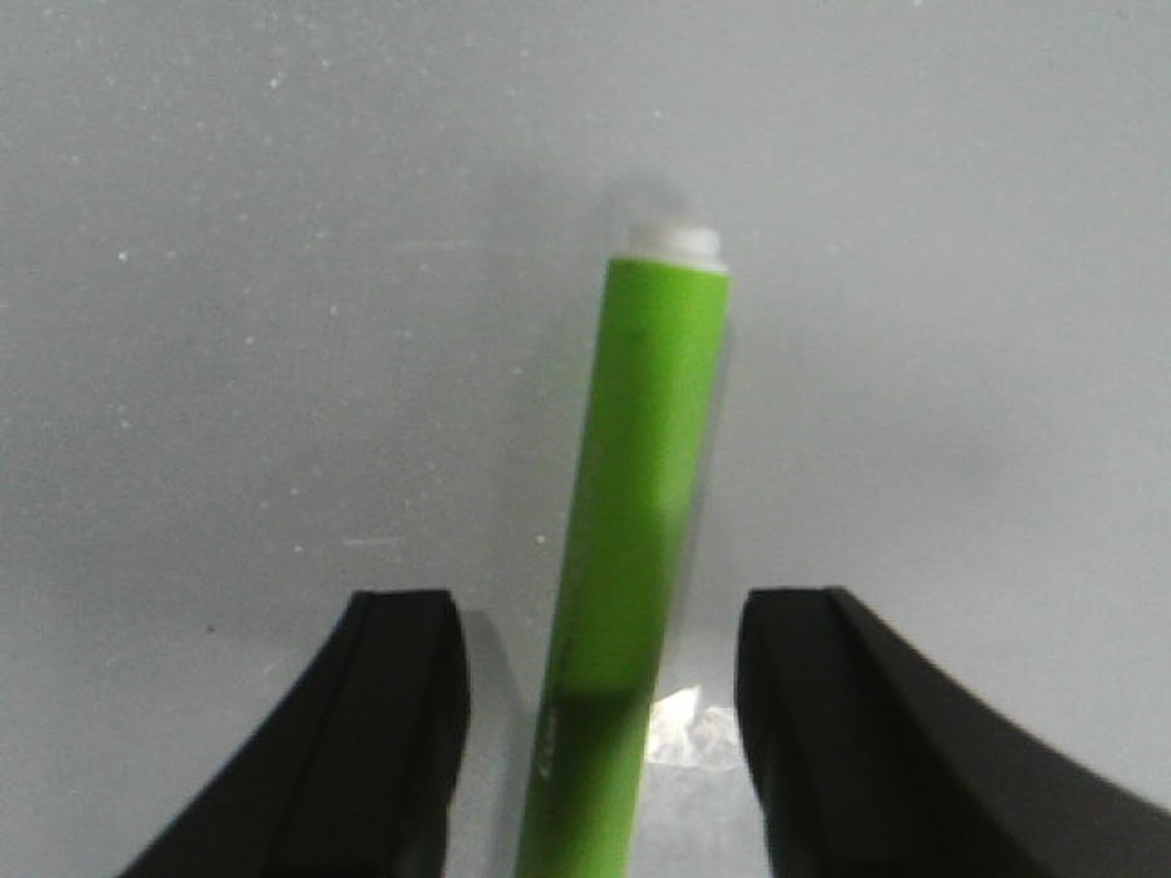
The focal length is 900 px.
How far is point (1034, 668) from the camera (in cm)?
13.2
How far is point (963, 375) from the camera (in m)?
0.125
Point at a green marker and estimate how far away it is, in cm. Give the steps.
Position in the image: (661, 330)
Opposite edges: (565, 545), (677, 562)
Apparent size = sqrt((677 - 565)^2 + (562 - 545)^2) = 113 px
True size: about 1.4 cm
Distance = focal length * true size / apparent size = 900 * 1.4 / 113 = 11.2 cm
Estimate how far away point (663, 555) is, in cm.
11.2
